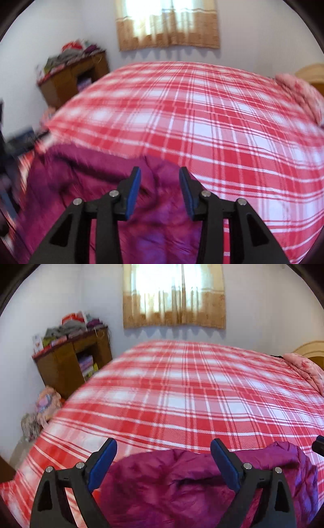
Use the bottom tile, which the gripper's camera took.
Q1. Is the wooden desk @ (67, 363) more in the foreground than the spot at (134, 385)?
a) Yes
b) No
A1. b

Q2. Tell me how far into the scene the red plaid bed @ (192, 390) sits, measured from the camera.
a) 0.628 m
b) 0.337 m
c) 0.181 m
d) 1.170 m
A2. b

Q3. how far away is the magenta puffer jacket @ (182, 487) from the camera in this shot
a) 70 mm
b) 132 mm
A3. b

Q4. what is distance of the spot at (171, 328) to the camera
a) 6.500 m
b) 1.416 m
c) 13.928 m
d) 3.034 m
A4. b

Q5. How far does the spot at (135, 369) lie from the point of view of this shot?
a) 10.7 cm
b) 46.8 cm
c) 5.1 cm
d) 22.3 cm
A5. b

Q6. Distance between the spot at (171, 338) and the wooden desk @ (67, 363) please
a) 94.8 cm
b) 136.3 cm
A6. b

